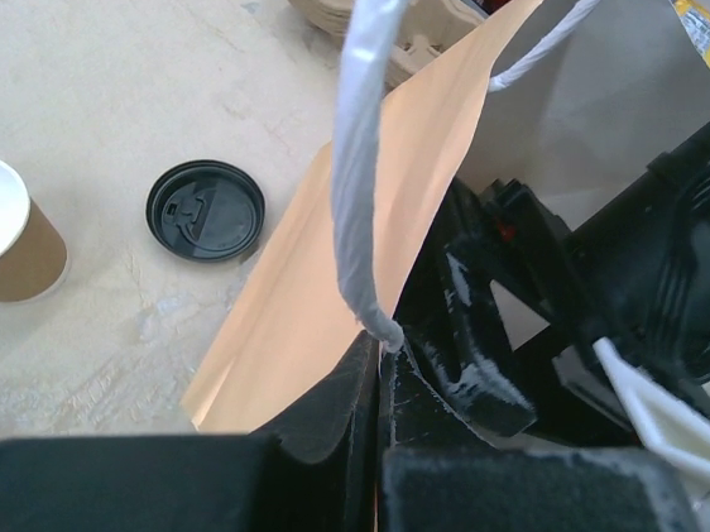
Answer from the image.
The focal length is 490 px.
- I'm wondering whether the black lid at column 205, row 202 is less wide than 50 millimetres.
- no
